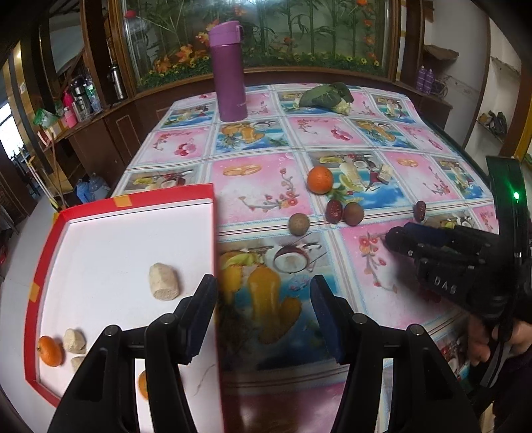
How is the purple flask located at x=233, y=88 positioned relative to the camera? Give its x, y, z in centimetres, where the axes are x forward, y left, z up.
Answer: (34.6, 6.2, 27.8)
